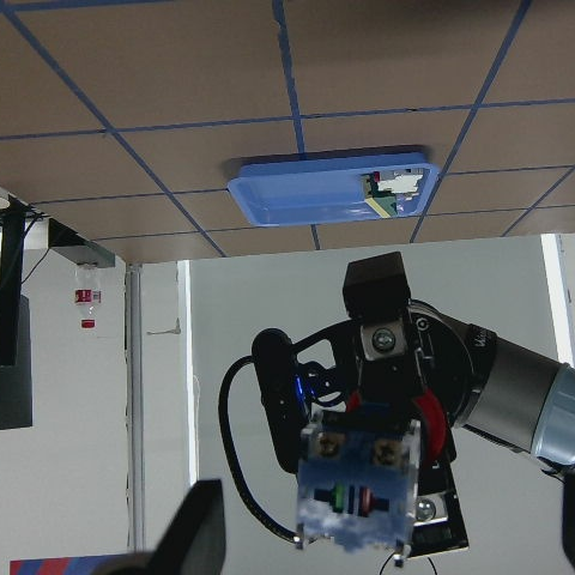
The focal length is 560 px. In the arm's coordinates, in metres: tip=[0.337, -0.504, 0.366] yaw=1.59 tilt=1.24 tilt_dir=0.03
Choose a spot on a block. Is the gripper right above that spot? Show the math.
Block: pixel (353, 491)
Spot straight below the gripper: above the picture
Error right in the picture ≈ -0.011 m
Error up in the picture ≈ 0.021 m (measured in the arm's xy plane; from this camera angle, the point appears below the landing spot)
Picture right, in the arm's axes = (cos(yaw), sin(yaw)) = (cos(1.59), sin(1.59)) = (-0.019, 1.000)
Picture up, in the arm's axes = (-sin(yaw), cos(yaw)) = (-1.000, -0.019)
Move = error right × picture right + error up × picture up = -0.011 × (-0.019, 1.000) + 0.021 × (-1.000, -0.019) = (-0.021, -0.011) m
Goal = tip + move = (0.337, -0.504) + (-0.021, -0.011) = (0.316, -0.515) m
Distance to move = √((-0.021)² + (-0.011)²) = 0.024 m
Lined up (within 0.02 m)? 0.024 ≥ 0.02, so no
